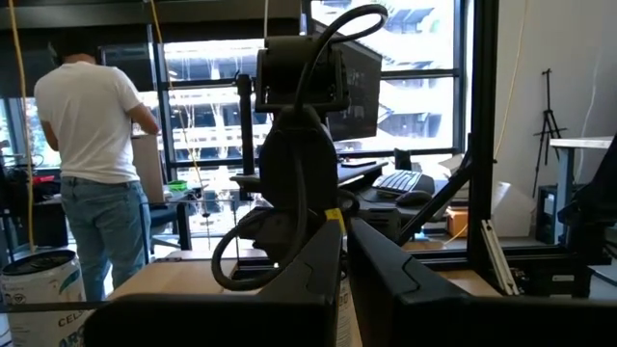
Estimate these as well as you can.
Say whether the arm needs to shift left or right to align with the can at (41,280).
left

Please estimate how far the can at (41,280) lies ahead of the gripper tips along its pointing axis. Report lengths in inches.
5.1 inches

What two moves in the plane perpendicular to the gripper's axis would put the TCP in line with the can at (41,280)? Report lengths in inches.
left by 9.9 inches, down by 4.9 inches

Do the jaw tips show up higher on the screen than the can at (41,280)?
yes

